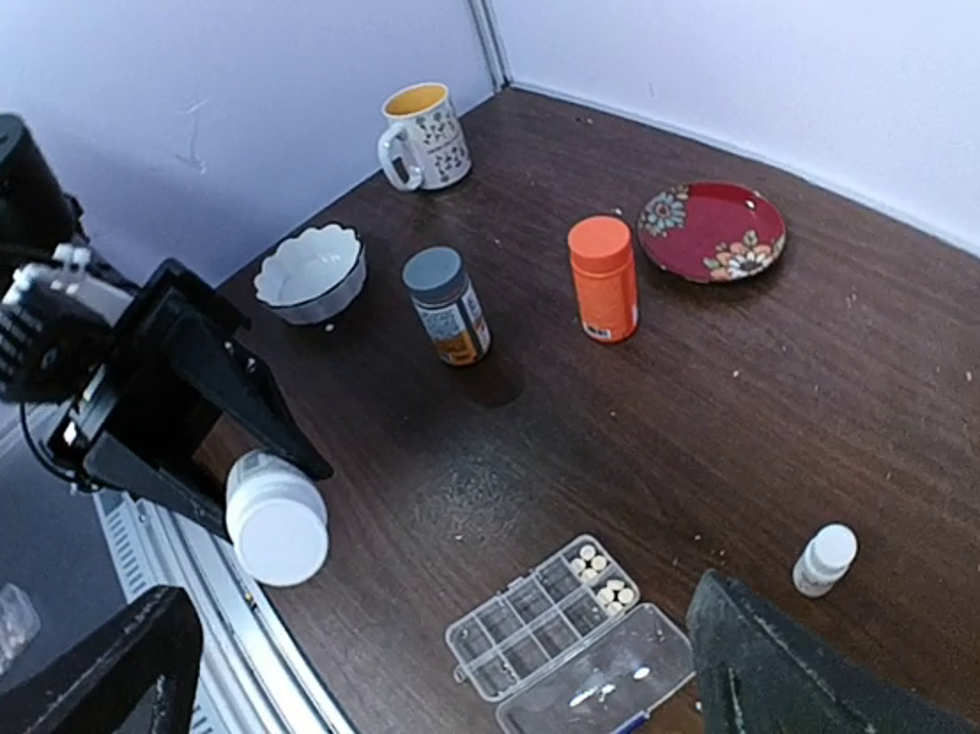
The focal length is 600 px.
Would the camera flash's light be weaker by the time it reached the small white bottle near 825,561 than at the orange bottle near 605,283?
(A) no
(B) yes

A

To focus on the orange bottle near 605,283 instead of the small white bottle near 825,561, should a photographer set the lens nearer or farther?
(A) farther
(B) nearer

A

Suppose someone rolled the small white bottle near 825,561 directly at the orange bottle near 605,283. Would it head toward the left or right of the photo?
(A) left
(B) right

A

Someone faces the lens and wants the orange bottle near 605,283. Starting from the small white bottle near 825,561, which way should they reach, their right or left?
(A) right
(B) left

A

